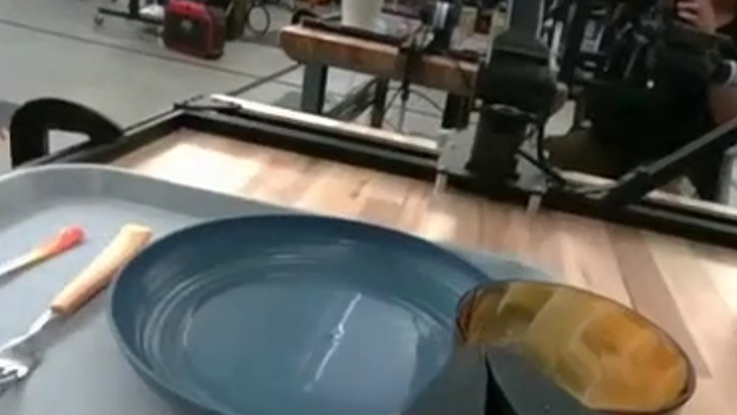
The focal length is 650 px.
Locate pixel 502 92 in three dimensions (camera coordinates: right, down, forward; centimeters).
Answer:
(14.7, -12.4, 70.7)

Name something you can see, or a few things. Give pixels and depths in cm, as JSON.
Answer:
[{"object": "plate", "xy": [294, 320], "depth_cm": 43.6}, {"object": "person", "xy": [726, 2], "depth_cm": 177.0}]

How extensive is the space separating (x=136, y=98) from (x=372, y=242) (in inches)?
137.93

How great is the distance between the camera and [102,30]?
5.120m

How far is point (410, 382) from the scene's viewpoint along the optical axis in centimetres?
38.8

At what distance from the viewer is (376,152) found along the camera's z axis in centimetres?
79.4

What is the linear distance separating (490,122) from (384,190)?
14.2 cm

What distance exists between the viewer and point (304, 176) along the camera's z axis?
2.362ft

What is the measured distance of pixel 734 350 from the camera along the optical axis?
485 millimetres

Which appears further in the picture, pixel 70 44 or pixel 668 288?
pixel 70 44

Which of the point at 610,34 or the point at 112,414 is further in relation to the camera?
the point at 610,34

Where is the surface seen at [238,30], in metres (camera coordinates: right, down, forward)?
(-0.972, -1.335, 5.181)

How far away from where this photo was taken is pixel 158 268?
0.421 metres

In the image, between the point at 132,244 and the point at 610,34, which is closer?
the point at 132,244

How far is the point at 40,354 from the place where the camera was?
0.367 m

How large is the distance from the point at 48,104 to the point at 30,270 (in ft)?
0.838

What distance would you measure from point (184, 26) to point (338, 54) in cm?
359.1

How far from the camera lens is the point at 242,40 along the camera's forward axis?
5333 mm
